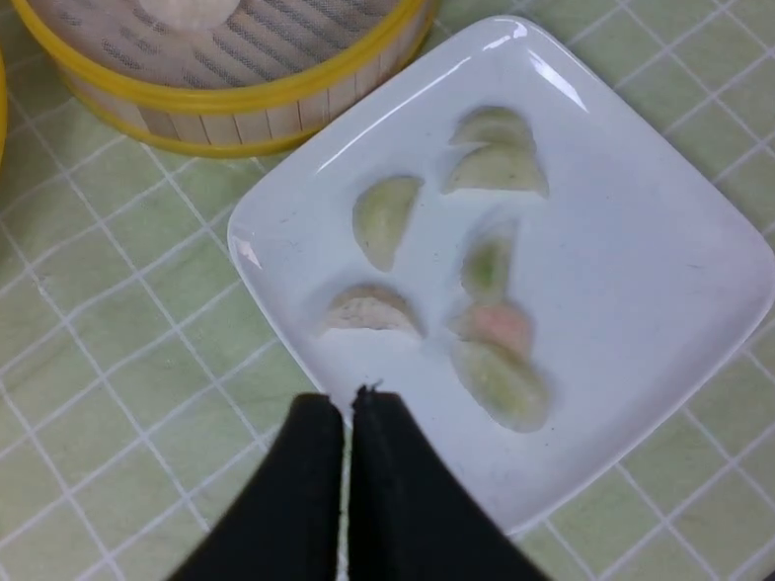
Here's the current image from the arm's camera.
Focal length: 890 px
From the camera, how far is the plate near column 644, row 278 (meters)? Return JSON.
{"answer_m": 0.490}
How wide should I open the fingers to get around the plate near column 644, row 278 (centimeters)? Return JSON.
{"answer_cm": 23.6}
